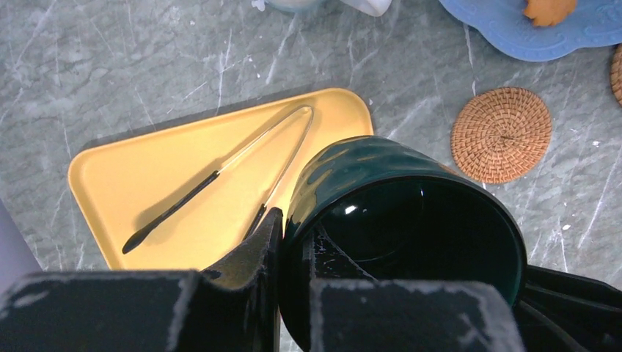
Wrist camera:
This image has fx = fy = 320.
Operator: The round woven coaster seen at (502,126) less wide than 4 cm? True or false?
Robot: False
Operator: Please report the distance between the lens and the round woven coaster seen at (502,126).
Robot: 31.1 cm
Operator: How far off is the yellow tray seen at (133,175) from whoever took this picture?
Robot: 32.6 cm
